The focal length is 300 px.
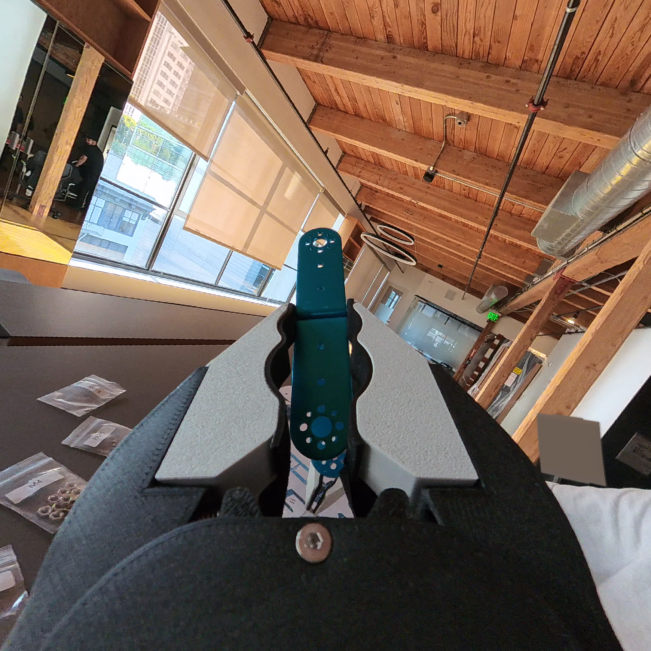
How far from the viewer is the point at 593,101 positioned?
2172 millimetres

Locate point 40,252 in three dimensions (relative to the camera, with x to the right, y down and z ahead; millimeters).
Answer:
(-2202, -558, 2328)

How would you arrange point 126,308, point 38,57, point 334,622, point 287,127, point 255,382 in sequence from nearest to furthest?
point 334,622 < point 255,382 < point 126,308 < point 38,57 < point 287,127

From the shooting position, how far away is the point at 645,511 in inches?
12.30

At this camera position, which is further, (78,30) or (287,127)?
(287,127)

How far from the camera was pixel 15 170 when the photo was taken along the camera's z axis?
6.628 feet

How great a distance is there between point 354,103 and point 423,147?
1.053 m

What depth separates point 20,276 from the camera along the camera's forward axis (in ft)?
4.947

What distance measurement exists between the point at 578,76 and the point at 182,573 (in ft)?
10.922

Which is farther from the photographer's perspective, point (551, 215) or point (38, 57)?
point (551, 215)

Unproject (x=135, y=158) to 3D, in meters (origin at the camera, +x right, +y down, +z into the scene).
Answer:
(-1.956, -1.707, 3.136)

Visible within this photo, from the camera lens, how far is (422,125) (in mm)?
3603

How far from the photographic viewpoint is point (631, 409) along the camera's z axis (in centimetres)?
383.0

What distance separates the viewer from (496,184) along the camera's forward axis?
3.474m

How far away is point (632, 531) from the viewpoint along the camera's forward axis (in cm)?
30.6

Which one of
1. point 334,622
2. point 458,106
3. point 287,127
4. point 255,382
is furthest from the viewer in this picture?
point 287,127

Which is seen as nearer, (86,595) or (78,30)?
(86,595)

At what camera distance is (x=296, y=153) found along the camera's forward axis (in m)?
4.472

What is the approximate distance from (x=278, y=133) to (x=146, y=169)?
6.005 ft

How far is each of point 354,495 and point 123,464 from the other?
0.217 metres

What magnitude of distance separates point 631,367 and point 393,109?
4.639m

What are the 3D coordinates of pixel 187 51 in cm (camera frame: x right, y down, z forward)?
(-128.2, -253.6, 285.5)

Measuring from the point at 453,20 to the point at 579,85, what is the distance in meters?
1.021
